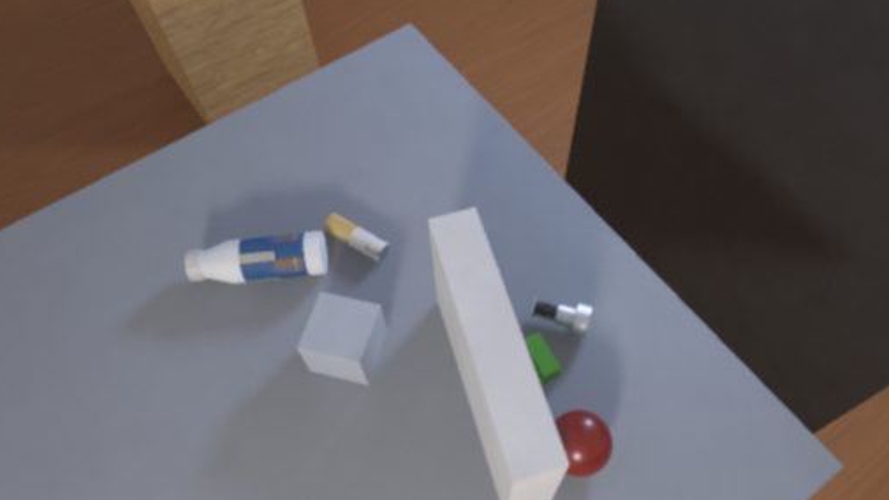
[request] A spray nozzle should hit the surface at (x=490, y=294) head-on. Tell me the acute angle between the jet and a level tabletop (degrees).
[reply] 90 deg
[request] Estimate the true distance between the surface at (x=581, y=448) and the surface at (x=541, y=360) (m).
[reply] 0.098 m
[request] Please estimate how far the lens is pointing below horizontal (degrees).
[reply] 59 deg
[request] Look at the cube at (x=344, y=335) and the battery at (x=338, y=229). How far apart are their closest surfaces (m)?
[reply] 0.067 m
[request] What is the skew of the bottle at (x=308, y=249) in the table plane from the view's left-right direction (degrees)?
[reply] 6 deg
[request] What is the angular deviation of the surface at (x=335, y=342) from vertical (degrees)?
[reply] 90 deg
